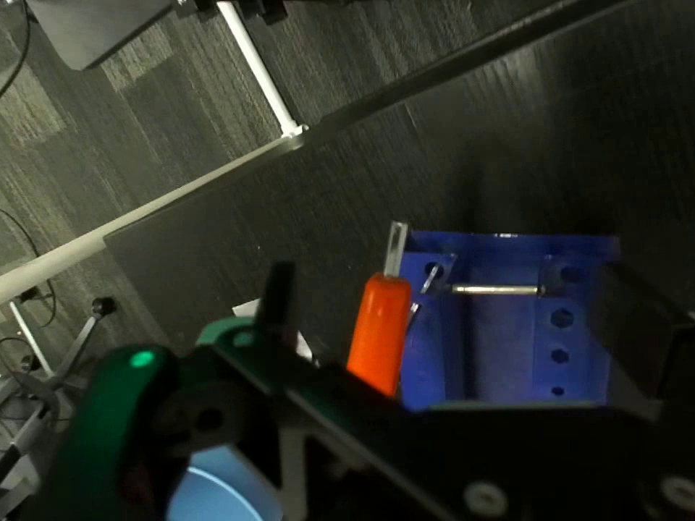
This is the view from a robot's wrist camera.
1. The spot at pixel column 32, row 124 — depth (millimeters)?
1770mm
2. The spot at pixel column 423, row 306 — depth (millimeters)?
287mm
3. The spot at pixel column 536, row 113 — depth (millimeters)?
283mm
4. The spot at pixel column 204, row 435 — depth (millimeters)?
113mm
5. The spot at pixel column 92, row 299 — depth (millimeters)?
2013mm
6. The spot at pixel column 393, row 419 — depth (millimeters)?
83mm
